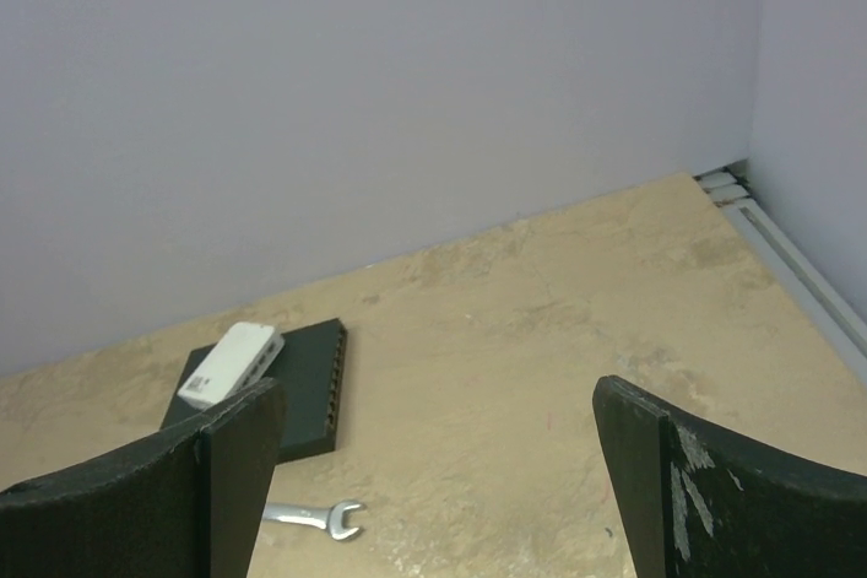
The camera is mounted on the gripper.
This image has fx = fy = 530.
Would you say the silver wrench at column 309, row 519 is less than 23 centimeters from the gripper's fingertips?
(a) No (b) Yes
a
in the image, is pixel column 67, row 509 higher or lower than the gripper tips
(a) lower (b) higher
a
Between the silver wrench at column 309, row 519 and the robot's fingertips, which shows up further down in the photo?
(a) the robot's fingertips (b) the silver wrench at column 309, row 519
b
